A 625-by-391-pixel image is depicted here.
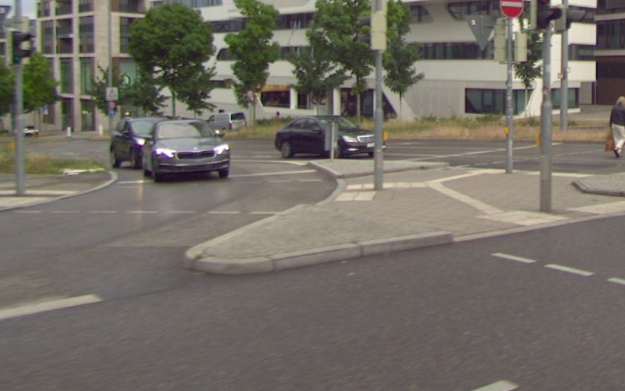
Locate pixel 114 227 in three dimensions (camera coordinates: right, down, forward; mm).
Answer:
(-2254, 330, 9363)

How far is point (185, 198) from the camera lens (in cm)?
1309

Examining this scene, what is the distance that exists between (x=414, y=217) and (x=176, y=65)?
147 feet

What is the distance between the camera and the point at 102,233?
910 cm

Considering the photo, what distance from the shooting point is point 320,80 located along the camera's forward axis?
194 ft

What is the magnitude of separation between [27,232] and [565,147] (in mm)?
17634

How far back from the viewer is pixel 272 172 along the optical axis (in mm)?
18865

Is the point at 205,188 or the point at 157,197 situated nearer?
the point at 157,197

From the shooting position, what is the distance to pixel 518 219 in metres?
8.93

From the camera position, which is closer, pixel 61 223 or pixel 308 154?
pixel 61 223

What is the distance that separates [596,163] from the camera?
56.2ft

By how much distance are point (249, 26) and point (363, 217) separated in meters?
36.9

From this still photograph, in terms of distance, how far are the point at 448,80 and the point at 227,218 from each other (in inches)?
2019

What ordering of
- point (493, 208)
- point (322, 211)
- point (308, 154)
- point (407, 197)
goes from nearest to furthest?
point (322, 211) < point (493, 208) < point (407, 197) < point (308, 154)

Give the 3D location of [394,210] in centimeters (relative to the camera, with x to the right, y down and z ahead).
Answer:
(109, 19, 988)

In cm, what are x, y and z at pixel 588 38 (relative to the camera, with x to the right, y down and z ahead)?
(2296, -1239, 5941)

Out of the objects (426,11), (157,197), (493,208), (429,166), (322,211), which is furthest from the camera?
(426,11)

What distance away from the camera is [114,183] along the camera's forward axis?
17.9m

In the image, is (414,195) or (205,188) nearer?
(414,195)

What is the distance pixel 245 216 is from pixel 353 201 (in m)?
1.68

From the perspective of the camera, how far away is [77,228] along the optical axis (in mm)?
9678

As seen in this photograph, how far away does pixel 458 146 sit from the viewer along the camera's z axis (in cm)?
2611

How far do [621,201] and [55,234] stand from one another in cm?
737
